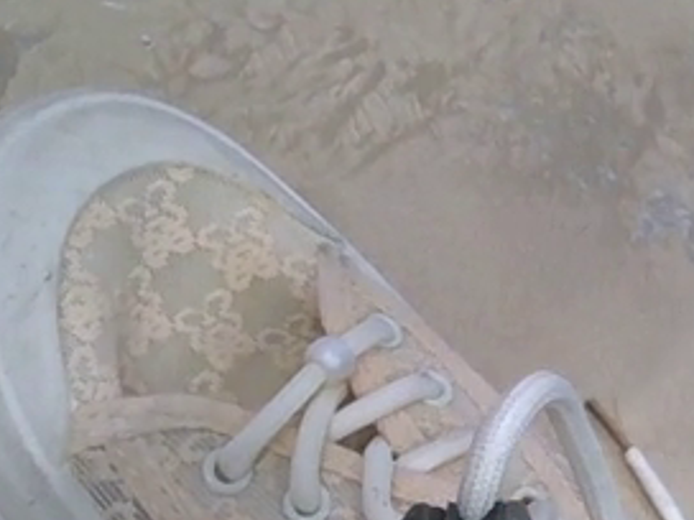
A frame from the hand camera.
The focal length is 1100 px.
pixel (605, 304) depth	13 inches.
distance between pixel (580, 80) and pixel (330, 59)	4 inches.
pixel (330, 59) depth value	13 inches.
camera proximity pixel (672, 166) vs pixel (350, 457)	Pixel (350, 457).
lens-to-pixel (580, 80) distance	15 inches.
